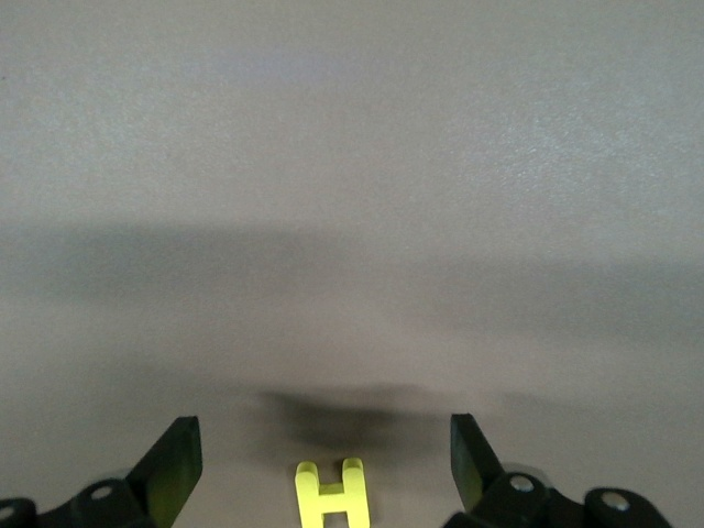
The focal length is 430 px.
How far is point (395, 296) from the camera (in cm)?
17.5
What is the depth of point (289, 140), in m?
0.17
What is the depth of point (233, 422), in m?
0.18
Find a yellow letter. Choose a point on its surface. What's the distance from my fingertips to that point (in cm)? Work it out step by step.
Where the fingertips would meet: pixel (326, 420), depth ~ 16.4 cm
Yellow letter: pixel (319, 499), depth ~ 18.0 cm
Forward = object depth - fingertip depth = 18.0 - 16.4 = 1.6 cm
Right of the fingertips ~ -0.4 cm
Down from the fingertips ~ 4.0 cm
Straight-line distance = sqrt(forward**2 + right**2 + down**2) = sqrt(1.6**2 + (-0.4)**2 + 4.0**2) = 4.3 cm
